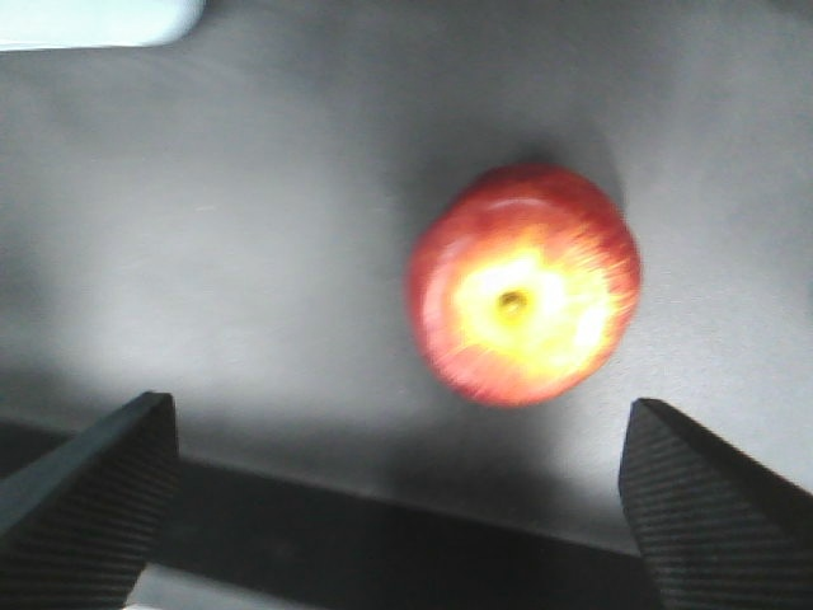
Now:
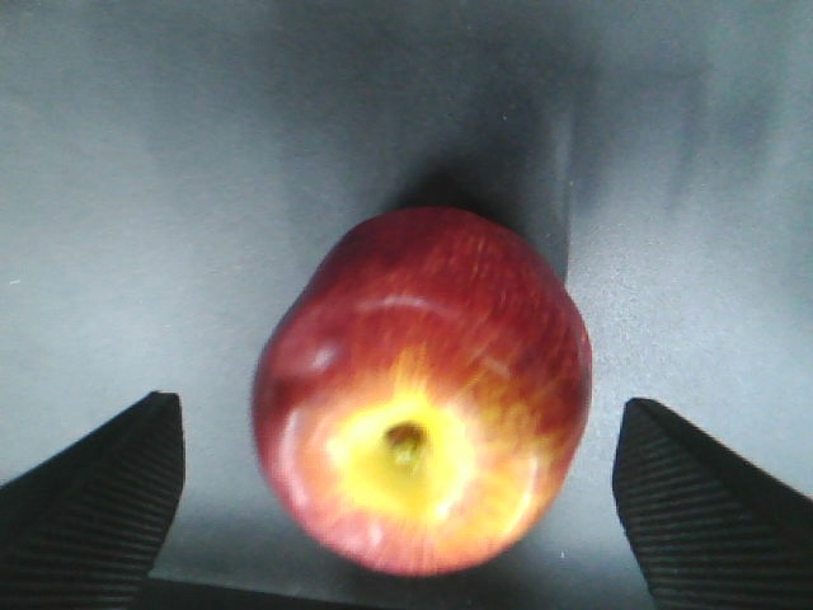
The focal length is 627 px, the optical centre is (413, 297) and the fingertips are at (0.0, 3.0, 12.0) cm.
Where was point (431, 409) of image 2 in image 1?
[542, 267]
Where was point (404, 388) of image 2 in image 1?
[525, 251]
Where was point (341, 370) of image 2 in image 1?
[482, 239]
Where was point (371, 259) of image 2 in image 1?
[507, 178]
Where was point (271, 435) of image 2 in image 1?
[423, 286]
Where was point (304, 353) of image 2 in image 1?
[455, 229]
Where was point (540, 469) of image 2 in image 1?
[608, 317]
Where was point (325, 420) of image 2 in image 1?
[466, 273]
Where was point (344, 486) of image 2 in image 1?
[472, 322]
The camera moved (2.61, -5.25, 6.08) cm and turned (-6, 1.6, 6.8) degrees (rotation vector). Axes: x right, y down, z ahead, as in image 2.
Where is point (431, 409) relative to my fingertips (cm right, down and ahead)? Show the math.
Match in image 1: (542, 267)
Lens distortion: small
Without the rotation = (542, 267) rotated by (6, -1.6, -6.8) degrees = (517, 187)
Shift in y = 187 − 409 = -222 px
Pixels from centre = 187 − 297 = -110 px
Depth = (focal length × move down − pixels from centre × move ahead) / shift = (627 × (-5.25) − (-110) × 6.08) / (-222) = (-3291.75 − (-668.8)) / (-222) = -2622.95 / (-222) = 11.8 cm
Right of the camera = (x − centre x) × depth / focal length = (431 − 413) × 11.8 / 627 = 0.3 cm
Down from the camera = (y − centre y) × depth / focal length = (409 − 297) × 11.8 / 627 = 2.1 cm
From the fingertips = (right, down, depth) − fingertips = (0.3, 2.1, 11.8) − (0.0, 3.0, 12.0) = (0.3, -0.9, -0.2) cm
If I closed now, would that point be between the fingertips? yes
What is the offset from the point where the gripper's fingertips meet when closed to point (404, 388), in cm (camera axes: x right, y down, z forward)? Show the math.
Match in image 1: (525, 251)
Lens distortion: small
Without the rotation = (525, 251) rotated by (6, -1.6, -6.8) degrees = (498, 173)
Shift in y = 173 − 388 = -215 px
Pixels from centre = 173 − 297 = -124 px
Depth = (focal length × move down − pixels from centre × move ahead) / shift = (627 × (-5.25) − (-124) × 6.08) / (-215) = (-3291.75 − (-753.92)) / (-215) = -2537.83 / (-215) = 11.8 cm
Right of the camera = (x − centre x) × depth / focal length = (404 − 413) × 11.8 / 627 = -0.2 cm
Down from the camera = (y − centre y) × depth / focal length = (388 − 297) × 11.8 / 627 = 1.7 cm
From the fingertips = (right, down, depth) − fingertips = (-0.2, 1.7, 11.8) − (0.0, 3.0, 12.0) = (-0.2, -1.3, -0.2) cm
If I closed now, would that point be between the fingertips? maybe
